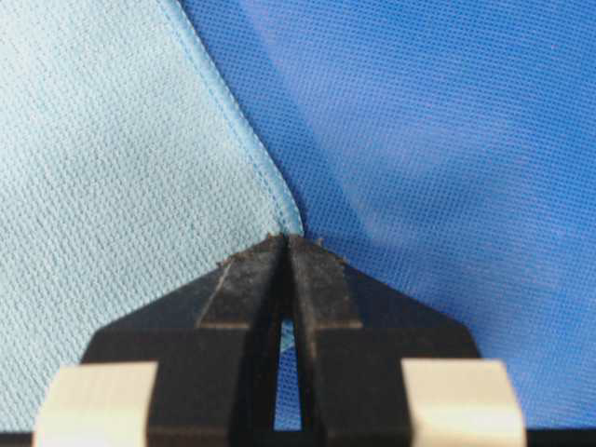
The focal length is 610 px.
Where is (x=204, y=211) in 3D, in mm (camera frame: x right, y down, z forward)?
(-25, -6, 166)

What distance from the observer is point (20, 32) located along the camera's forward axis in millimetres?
147

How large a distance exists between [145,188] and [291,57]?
0.053 meters

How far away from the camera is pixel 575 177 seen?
0.523 ft

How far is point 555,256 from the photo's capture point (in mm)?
159

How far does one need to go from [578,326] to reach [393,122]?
7.2 cm

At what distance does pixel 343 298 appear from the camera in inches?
3.93

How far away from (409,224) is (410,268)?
0.037 feet

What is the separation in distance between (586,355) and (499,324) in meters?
0.025

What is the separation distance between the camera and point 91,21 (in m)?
0.149

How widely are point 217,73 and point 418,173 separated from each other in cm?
5.7

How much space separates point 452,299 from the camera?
0.156m

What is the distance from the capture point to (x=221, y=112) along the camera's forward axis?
0.165 metres

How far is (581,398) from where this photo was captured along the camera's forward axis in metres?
0.158

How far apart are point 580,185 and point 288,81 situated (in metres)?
0.082

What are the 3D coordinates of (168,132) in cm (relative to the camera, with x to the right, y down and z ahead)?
(-3.4, -2.7, 16.4)

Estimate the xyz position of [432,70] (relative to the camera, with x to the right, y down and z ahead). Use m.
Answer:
(0.036, -0.042, 0.157)

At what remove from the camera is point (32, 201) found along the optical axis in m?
0.146
